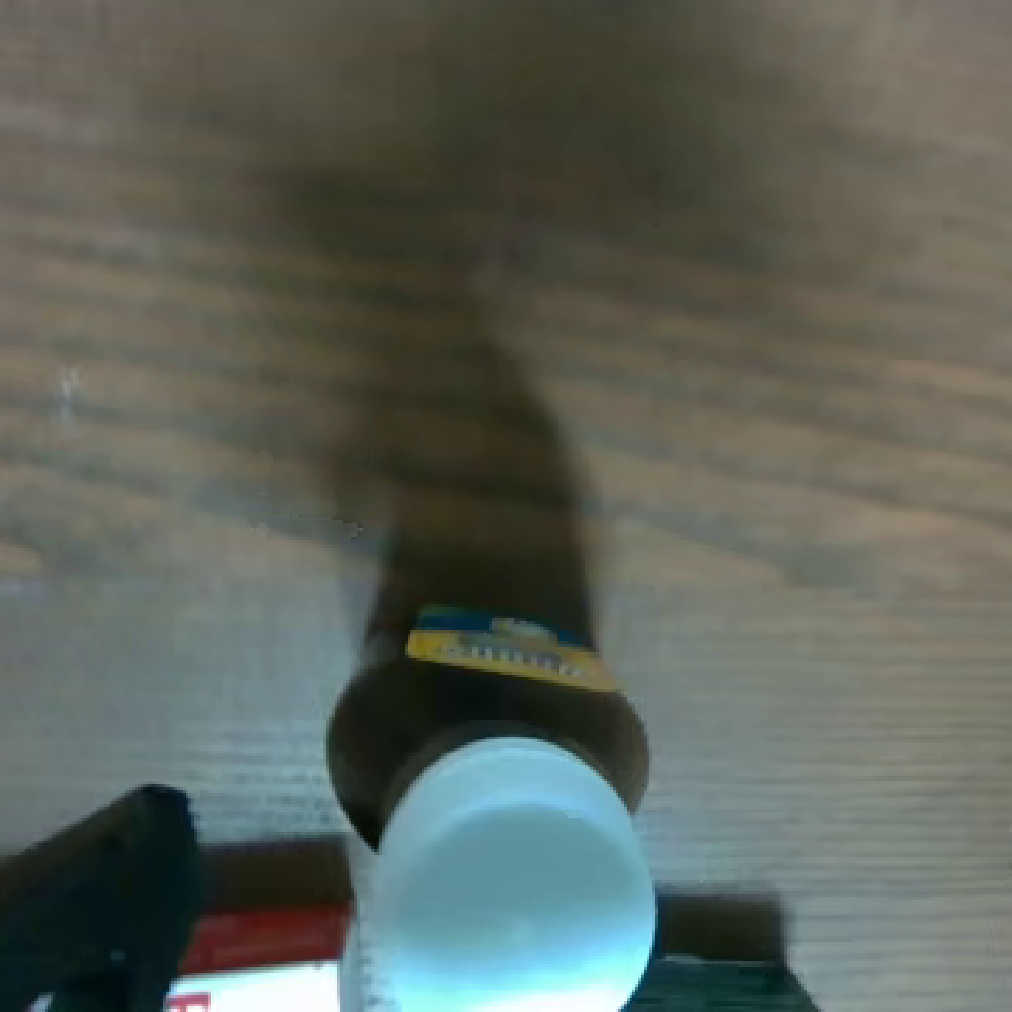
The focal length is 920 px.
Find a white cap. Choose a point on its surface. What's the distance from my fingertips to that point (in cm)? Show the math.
Where the fingertips would meet: pixel (580, 830), depth: about 9.5 cm
White cap: pixel (510, 915), depth: about 9.2 cm
Ahead = object depth - fingertip depth = 9.2 - 9.5 = -0.3 cm
Right of the fingertips: about -0.7 cm
Down from the fingertips: about 0.8 cm
Straight-line distance = sqrt(ahead^2 + right^2 + down^2) = sqrt((-0.3)^2 + (-0.7)^2 + 0.8^2) = 1.1 cm
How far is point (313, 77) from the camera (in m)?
0.19
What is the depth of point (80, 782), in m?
0.19
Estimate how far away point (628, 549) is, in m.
0.21
